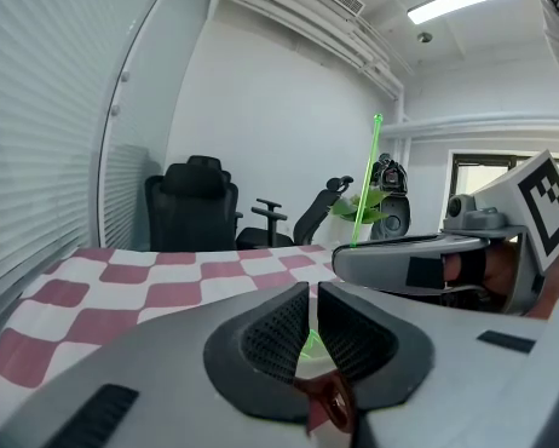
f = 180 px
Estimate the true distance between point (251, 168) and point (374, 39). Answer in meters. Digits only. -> 2.46
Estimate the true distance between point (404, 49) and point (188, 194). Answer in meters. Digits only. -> 3.35
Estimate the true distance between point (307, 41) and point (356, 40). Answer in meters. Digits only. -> 0.65
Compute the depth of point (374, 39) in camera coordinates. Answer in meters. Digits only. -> 1.48
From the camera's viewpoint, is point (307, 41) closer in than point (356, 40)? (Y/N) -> N
